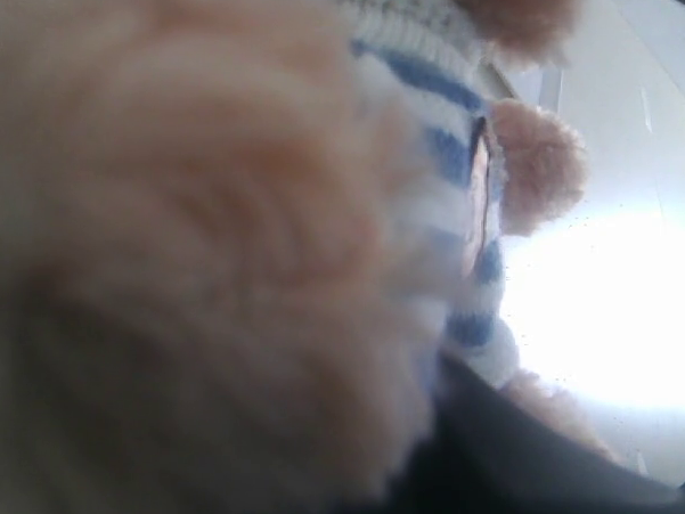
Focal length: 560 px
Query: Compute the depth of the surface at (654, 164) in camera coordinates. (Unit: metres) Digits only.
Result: 0.921
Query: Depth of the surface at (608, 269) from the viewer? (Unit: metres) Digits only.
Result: 0.631
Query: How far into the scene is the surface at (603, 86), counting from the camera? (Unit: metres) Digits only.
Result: 0.790
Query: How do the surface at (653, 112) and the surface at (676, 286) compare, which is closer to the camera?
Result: surface at (676, 286)
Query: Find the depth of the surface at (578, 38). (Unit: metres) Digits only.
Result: 0.749
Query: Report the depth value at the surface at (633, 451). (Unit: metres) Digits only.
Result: 0.566
